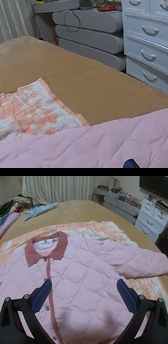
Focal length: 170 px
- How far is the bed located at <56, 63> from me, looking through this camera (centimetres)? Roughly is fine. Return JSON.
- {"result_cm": 77}
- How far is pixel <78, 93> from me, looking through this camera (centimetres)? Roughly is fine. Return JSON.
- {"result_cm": 54}
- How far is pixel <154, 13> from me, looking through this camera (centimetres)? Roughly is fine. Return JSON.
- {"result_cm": 102}
